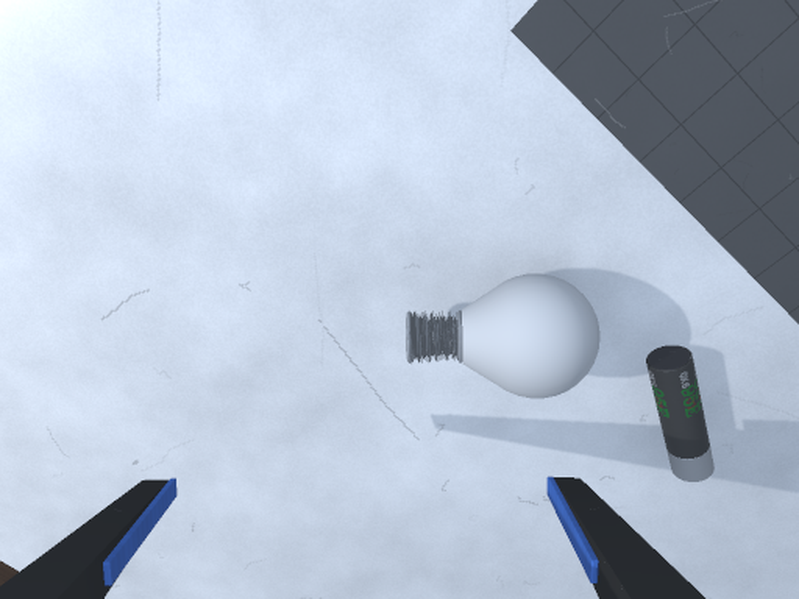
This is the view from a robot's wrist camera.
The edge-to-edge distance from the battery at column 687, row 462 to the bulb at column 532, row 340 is 2.5 centimetres.
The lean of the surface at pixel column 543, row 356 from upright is 77°.
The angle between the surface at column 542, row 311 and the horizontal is 52°.
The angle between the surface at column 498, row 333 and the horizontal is 46°.
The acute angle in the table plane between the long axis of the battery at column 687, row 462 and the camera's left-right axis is 69°.
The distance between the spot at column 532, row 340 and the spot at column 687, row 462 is 8.8 centimetres.
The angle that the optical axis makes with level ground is 62°.
